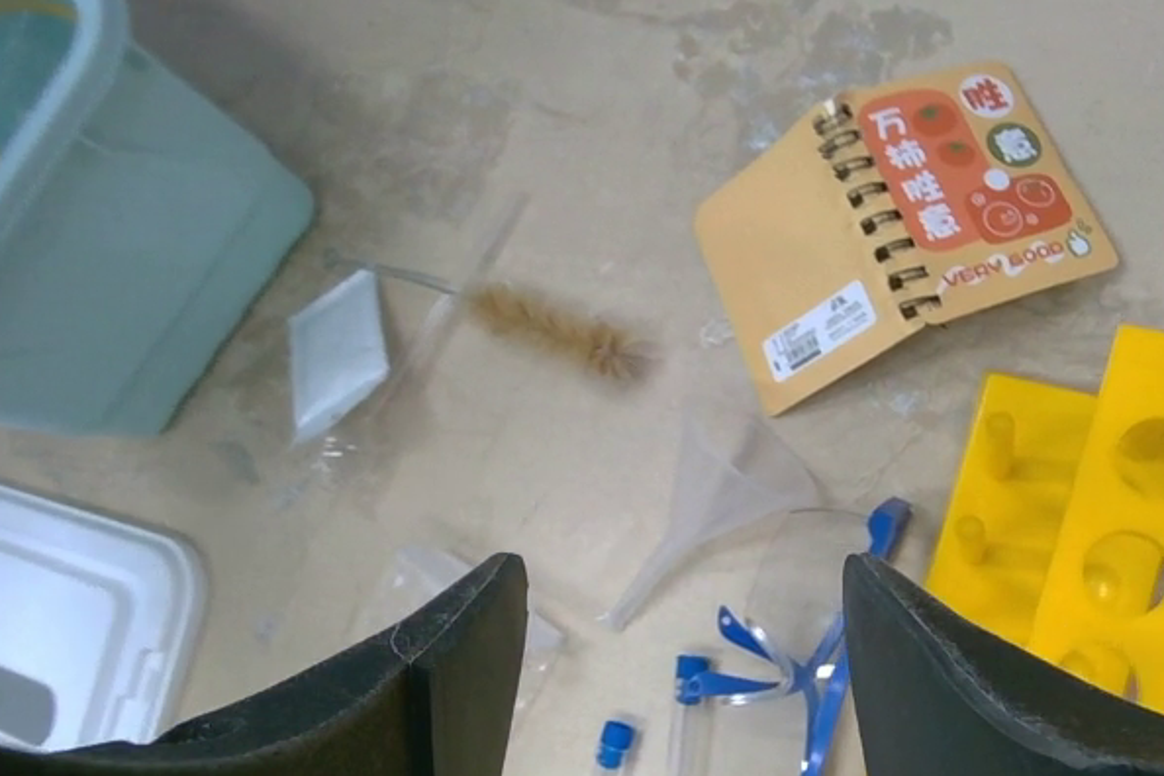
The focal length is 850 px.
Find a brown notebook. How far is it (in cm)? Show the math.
Location: (904, 216)
Opposite edges: (720, 292), (1054, 146)
Span in pixels = √((1054 − 720)² + (292 − 146)²) = 365 px
True span ≈ 14.4 cm
Distance from the camera = focal length × true span ÷ span in pixels = 850 × 14.4 ÷ 365 = 33.5 cm
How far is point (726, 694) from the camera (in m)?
0.314
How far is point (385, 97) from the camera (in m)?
0.462
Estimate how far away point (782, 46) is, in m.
0.387
